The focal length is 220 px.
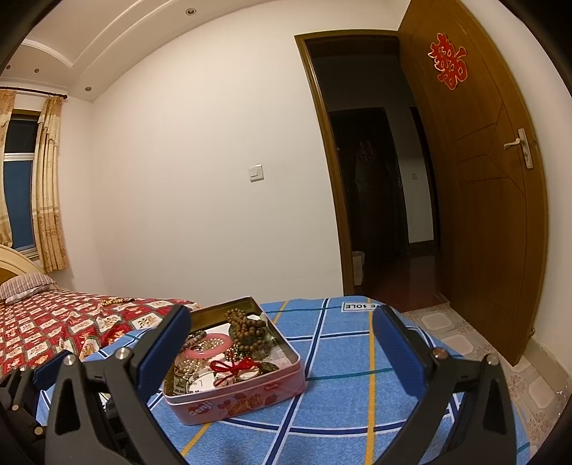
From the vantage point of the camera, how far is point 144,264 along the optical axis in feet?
5.246

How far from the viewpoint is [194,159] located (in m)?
1.360

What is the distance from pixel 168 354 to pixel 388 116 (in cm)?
329.6

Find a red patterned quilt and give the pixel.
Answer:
(47, 322)

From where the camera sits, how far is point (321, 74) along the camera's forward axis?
7.886 ft

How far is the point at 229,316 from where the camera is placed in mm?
320

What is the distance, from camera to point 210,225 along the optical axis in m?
1.416

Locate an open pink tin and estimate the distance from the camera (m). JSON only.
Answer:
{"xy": [247, 397], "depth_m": 0.172}

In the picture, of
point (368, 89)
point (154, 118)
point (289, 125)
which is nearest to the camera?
point (289, 125)

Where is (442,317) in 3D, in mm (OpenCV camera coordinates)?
(1088, 484, 1107)

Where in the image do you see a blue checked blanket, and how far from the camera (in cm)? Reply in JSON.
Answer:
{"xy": [350, 358], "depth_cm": 23.2}

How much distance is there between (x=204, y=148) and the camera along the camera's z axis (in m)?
1.333

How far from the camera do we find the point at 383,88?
227.0 cm

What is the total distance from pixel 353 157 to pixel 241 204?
1920mm

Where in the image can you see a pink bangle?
[209,349]

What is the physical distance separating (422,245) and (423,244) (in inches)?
1.33

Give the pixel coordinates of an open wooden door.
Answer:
(476,200)

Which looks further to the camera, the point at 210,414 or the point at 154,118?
the point at 154,118

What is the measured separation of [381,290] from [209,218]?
1.549 meters

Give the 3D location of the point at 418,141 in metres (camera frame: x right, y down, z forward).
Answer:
(1.918, -1.419, 2.326)

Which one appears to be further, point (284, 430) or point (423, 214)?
point (423, 214)

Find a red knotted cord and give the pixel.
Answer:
[232, 367]

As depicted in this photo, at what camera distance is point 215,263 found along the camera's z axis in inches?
57.38
